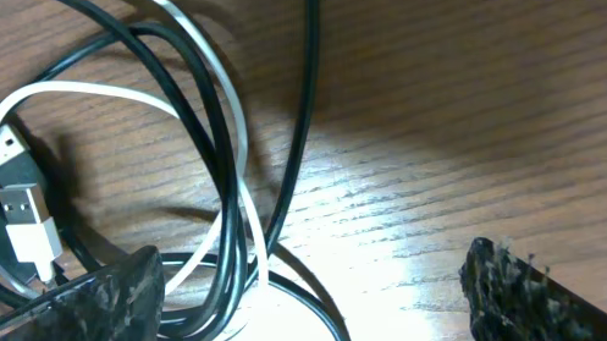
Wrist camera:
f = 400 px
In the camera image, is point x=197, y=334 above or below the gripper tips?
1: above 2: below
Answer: 2
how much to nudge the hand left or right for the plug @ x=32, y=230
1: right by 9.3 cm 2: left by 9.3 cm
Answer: 2
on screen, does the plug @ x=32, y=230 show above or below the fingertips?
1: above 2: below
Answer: 1
